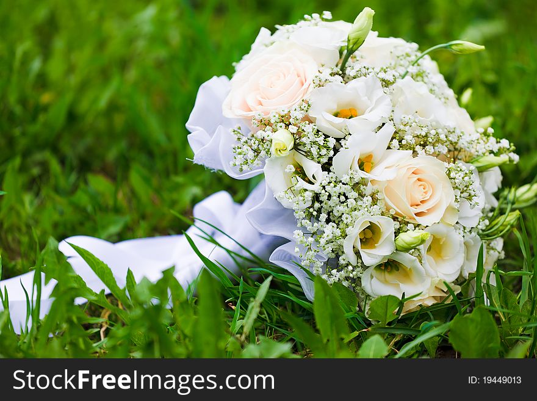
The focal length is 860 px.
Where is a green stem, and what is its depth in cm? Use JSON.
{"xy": [425, 54], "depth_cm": 64.2}
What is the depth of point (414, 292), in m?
0.59
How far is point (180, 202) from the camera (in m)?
0.81
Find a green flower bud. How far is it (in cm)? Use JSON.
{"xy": [359, 30], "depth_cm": 60.5}
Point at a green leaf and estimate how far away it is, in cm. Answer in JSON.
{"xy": [209, 320], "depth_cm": 52.2}
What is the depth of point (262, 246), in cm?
67.6
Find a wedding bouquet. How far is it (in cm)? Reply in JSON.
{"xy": [360, 158], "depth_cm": 60.0}
